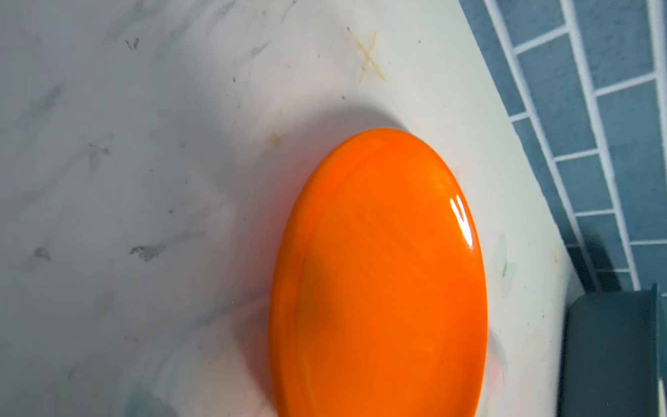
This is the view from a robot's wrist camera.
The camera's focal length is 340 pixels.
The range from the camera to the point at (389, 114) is 18.7 centimetres.
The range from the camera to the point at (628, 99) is 30.6 centimetres.
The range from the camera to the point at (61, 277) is 7.4 centimetres.
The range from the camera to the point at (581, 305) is 38.5 centimetres.
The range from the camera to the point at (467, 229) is 19.3 centimetres.
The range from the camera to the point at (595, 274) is 49.4 centimetres.
